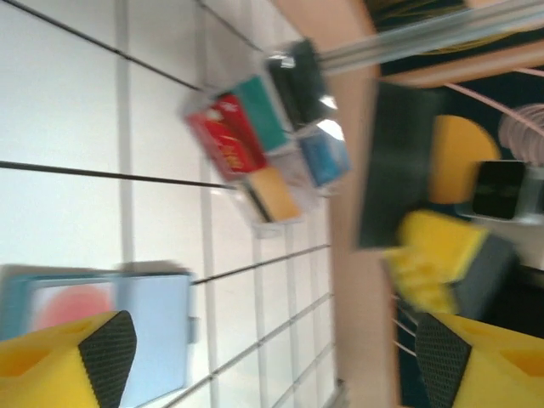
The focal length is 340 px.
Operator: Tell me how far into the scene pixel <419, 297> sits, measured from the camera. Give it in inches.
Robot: Approximately 7.8 in.
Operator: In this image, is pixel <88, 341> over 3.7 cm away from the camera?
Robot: Yes
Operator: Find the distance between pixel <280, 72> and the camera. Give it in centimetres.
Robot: That's 34.5 cm.
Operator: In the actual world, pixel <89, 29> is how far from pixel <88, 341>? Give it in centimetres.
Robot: The distance is about 25.5 cm.
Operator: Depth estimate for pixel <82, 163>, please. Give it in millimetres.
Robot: About 237 mm.
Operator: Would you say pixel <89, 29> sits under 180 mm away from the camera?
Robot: No
